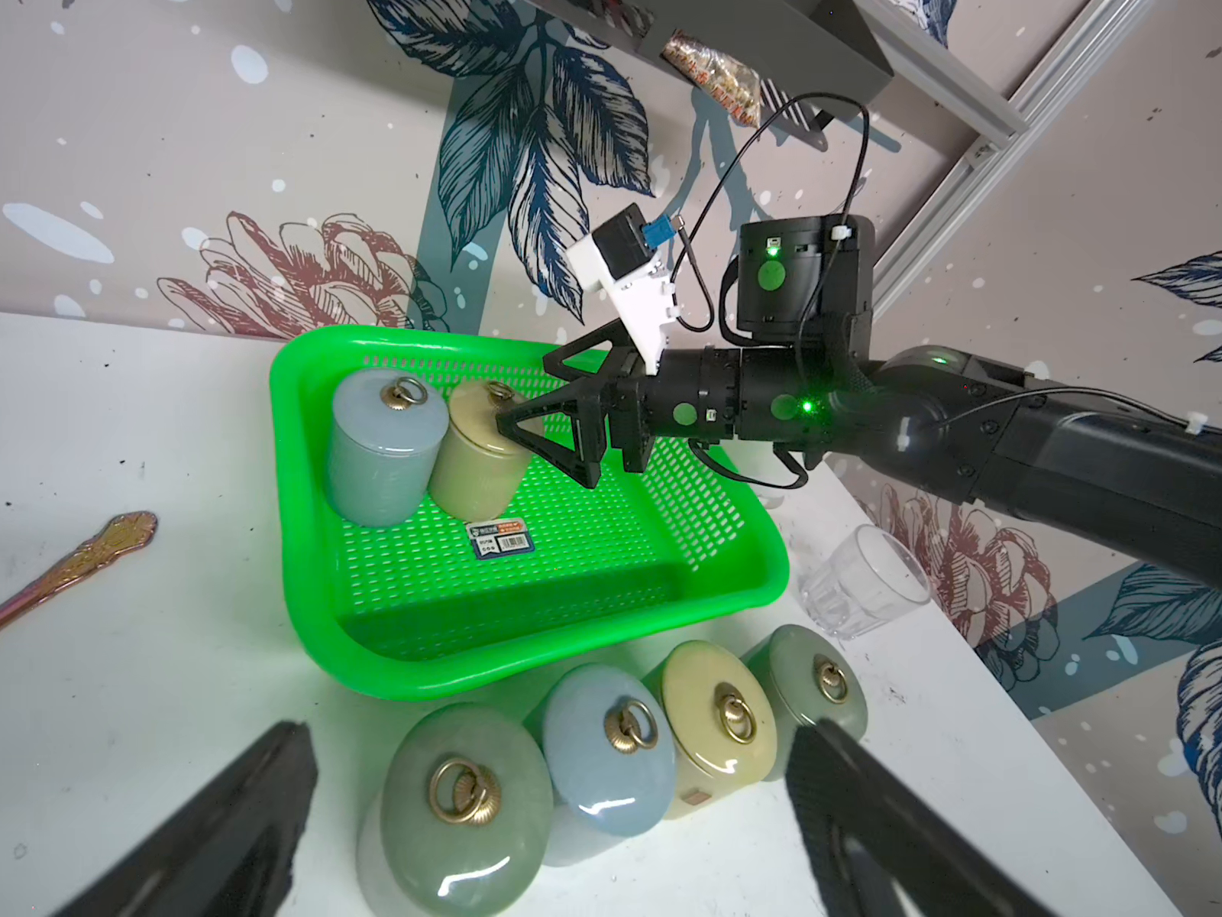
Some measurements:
how wide is the grey tea canister at 388,431, more than 3 centimeters? yep
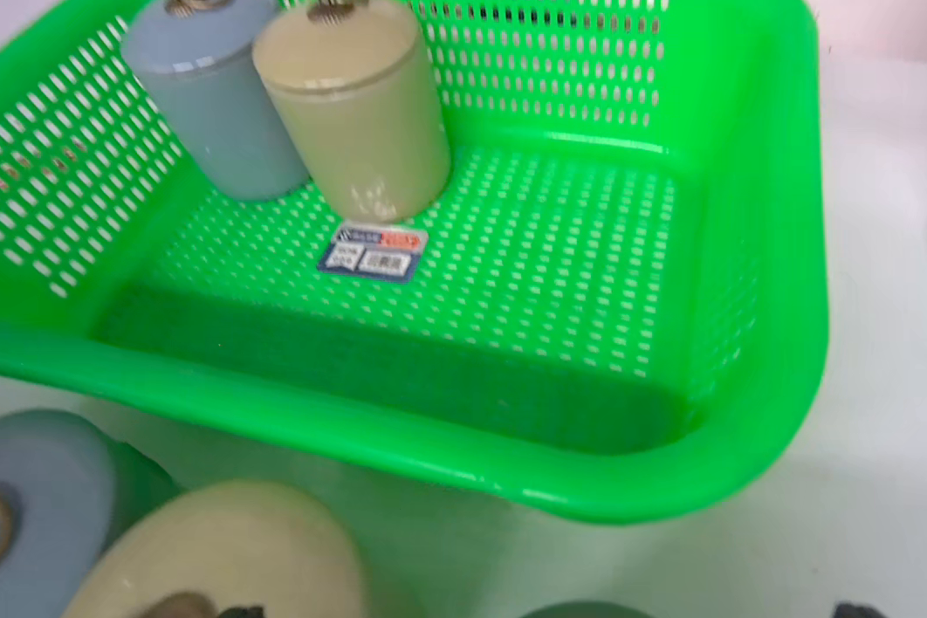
how wide is the tan canister at 339,53, more than 10 centimeters? nope
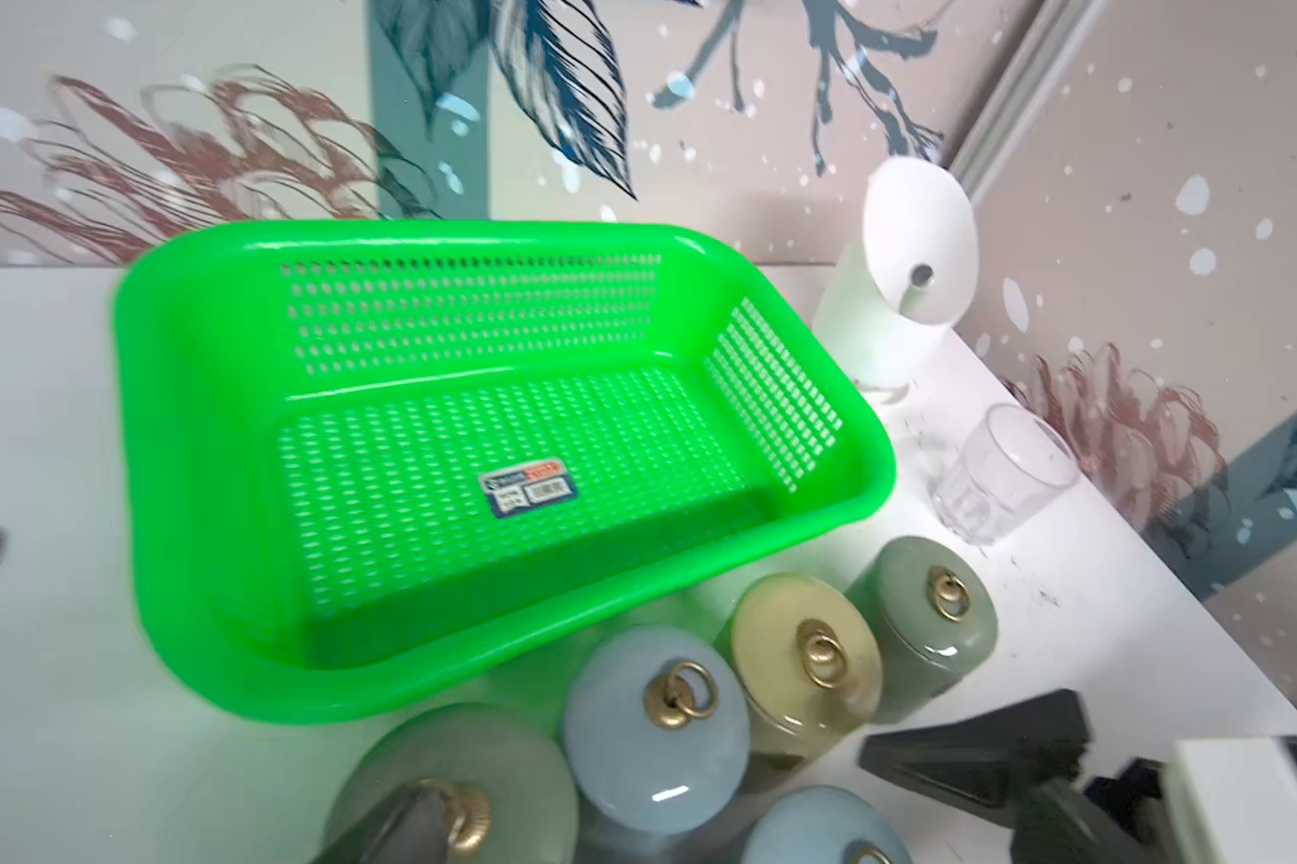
how wide is the bright green basket at 354,366, more than 90 centimeters? nope
